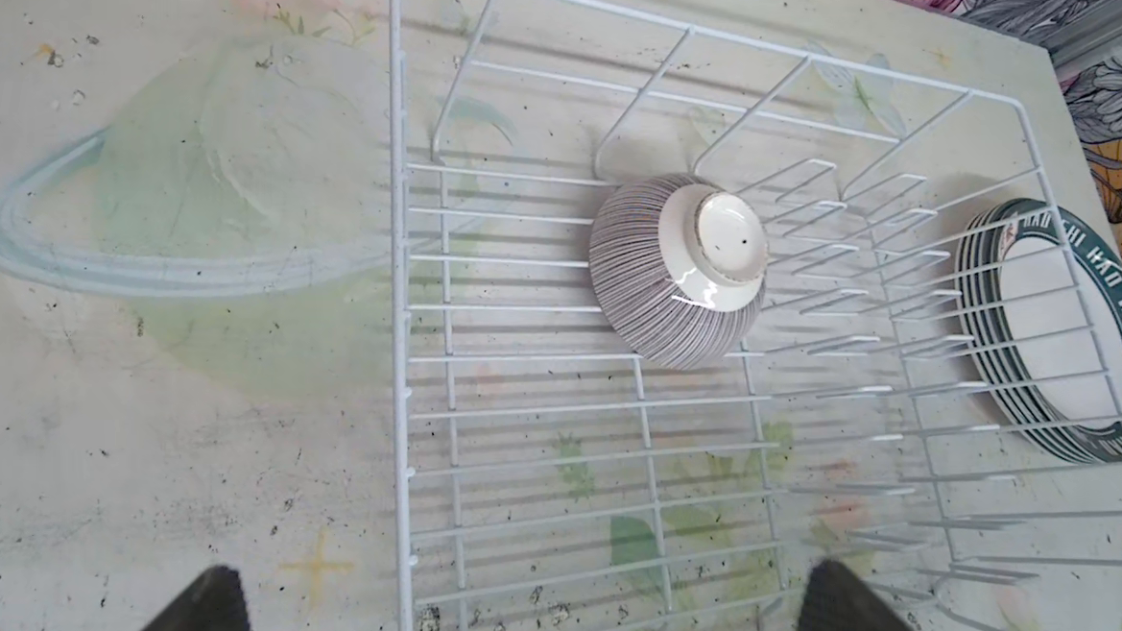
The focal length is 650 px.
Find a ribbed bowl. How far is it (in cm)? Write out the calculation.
Position in the image: (676, 332)
Endpoints: (624, 185), (709, 362)
Size in pixels = sqrt((709 - 624)**2 + (362 - 185)**2) = 196 px
Actual size ~ 10.5 cm
Depth = focal length * actual size / size in pixels = 650 * 10.5 / 196 = 34.8 cm
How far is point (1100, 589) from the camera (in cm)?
50.1
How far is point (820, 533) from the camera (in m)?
0.41
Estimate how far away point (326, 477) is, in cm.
31.1
